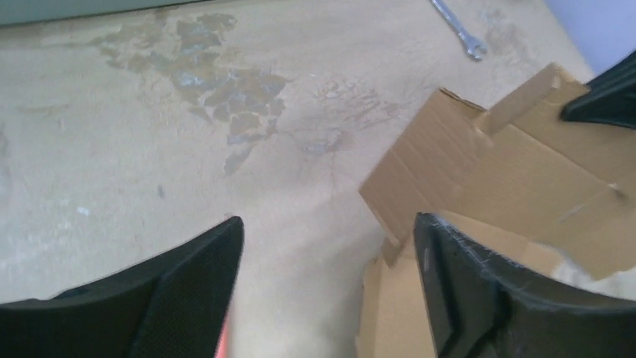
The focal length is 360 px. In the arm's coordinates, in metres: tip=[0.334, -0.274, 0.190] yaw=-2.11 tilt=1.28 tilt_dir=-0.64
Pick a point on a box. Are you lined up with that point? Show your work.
Box: pixel (541, 182)
Where the gripper would land if it went straight down: (275, 270)
Offset right in the image: about 0.200 m
Offset up in the image: about 0.066 m
Image right, in the arm's axes = (cos(yaw), sin(yaw)) = (cos(-2.11), sin(-2.11)) = (-0.513, -0.858)
Image up, in the arm's axes = (-sin(yaw), cos(yaw)) = (0.858, -0.513)
Move = offset right * image right + offset up * image up = 0.200 * (-0.513, -0.858) + 0.066 * (0.858, -0.513) = (-0.046, -0.205) m
New position = tip + move = (0.334, -0.274) + (-0.046, -0.205) = (0.288, -0.479) m
Distance to move = sqrt((-0.046)^2 + (-0.205)^2) = 0.210 m
Lined up (within 0.02 m)? 0.210 >= 0.02, so no
